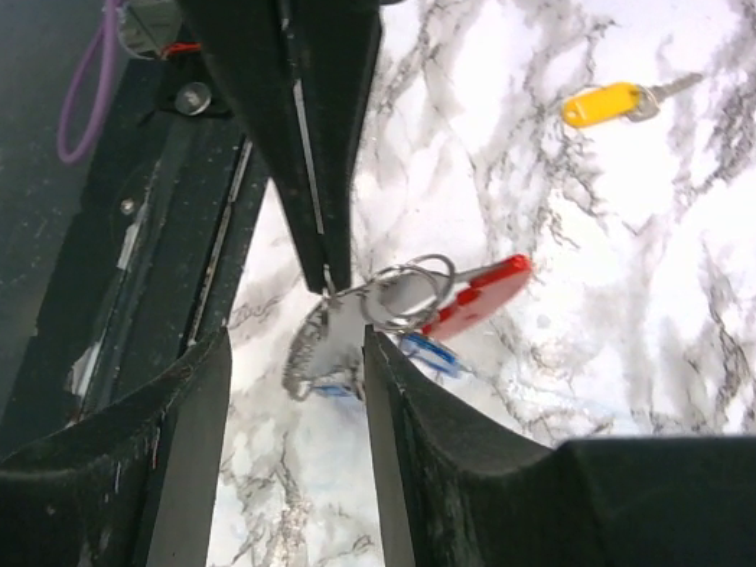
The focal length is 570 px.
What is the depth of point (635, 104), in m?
0.370
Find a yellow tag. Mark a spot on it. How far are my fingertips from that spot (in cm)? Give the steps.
Where the fingertips would meet: at (296, 345), depth ≈ 14.9 cm
Yellow tag: at (609, 101), depth ≈ 37.3 cm
Forward = object depth - fingertip depth = 37.3 - 14.9 = 22.4 cm
Right of the fingertips ≈ 19.8 cm
Down from the fingertips ≈ -13.1 cm
Distance = √(forward² + right² + down²) = √(22.4² + 19.8² + (-13.1)²) = 32.6 cm
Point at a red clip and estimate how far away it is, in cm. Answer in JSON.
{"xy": [507, 273], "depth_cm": 18.6}
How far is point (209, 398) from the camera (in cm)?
12.0
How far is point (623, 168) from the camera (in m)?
0.361
